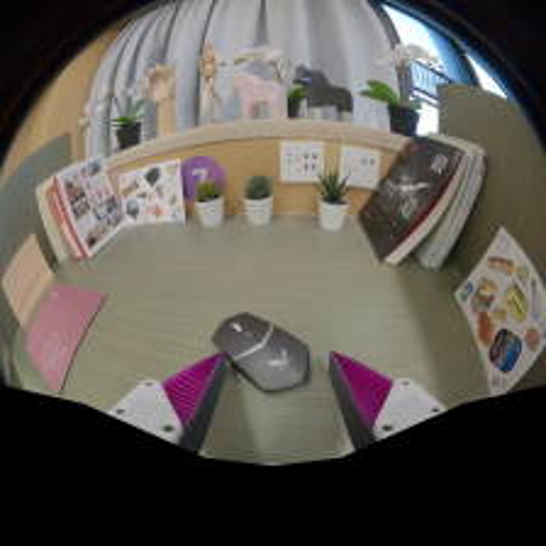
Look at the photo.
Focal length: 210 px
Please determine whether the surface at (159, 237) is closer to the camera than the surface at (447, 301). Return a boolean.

false

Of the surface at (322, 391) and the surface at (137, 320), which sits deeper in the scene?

Of the pair the surface at (322, 391) and the surface at (137, 320), the one farther out is the surface at (137, 320).

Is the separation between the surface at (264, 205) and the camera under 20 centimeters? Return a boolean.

false

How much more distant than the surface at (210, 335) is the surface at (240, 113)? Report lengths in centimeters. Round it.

Relative to the surface at (210, 335), the surface at (240, 113) is further back by 39 centimeters.

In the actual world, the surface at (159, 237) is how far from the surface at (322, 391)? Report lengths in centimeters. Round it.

The distance separating the surface at (159, 237) and the surface at (322, 391) is roughly 42 centimeters.

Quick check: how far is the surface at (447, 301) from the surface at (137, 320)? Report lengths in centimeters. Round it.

The 3D distance between the surface at (447, 301) and the surface at (137, 320) comes to 46 centimeters.

